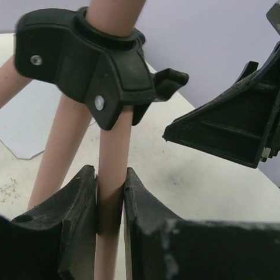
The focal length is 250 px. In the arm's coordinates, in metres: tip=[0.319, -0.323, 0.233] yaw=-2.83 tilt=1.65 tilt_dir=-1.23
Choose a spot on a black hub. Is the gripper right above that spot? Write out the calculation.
Black hub: at (88, 64)
Where the gripper would land: (40, 276)
Offset right in the image ~ -0.033 m, ignoring height (the point only appears right of the landing spot because of the viewpoint)
Offset up in the image ~ 0.006 m
Image right, in the arm's axes = (cos(yaw), sin(yaw)) = (cos(-2.83), sin(-2.83)) = (-0.952, -0.307)
Image up, in the arm's axes = (-sin(yaw), cos(yaw)) = (0.307, -0.952)
Move = offset right * image right + offset up * image up = -0.033 * (-0.952, -0.307) + 0.006 * (0.307, -0.952) = (0.033, 0.004) m
Target = tip + move = (0.319, -0.323) + (0.033, 0.004) = (0.352, -0.319) m
Distance to move = sqrt(0.033**2 + 0.004**2) = 0.033 m
Lined up (within 0.02 m)? 0.033 >= 0.02, so no
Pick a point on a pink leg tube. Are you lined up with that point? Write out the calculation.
Pink leg tube: at (111, 146)
Where the gripper would land: (40, 276)
Offset right in the image ~ -0.012 m, ignoring height (the point only appears right of the landing spot because of the viewpoint)
Offset up in the image ~ -0.015 m, ignoring height (the point only appears above the landing spot because of the viewpoint)
Image right, in the arm's axes = (cos(yaw), sin(yaw)) = (cos(-2.83), sin(-2.83)) = (-0.952, -0.307)
Image up, in the arm's axes = (-sin(yaw), cos(yaw)) = (0.307, -0.952)
Move = offset right * image right + offset up * image up = -0.012 * (-0.952, -0.307) + (-0.015) * (0.307, -0.952) = (0.007, 0.018) m
Target = tip + move = (0.319, -0.323) + (0.007, 0.018) = (0.326, -0.305) m
Distance to move = sqrt(0.007**2 + 0.018**2) = 0.019 m
Lined up (within 0.02 m)? 0.019 < 0.02, so yes
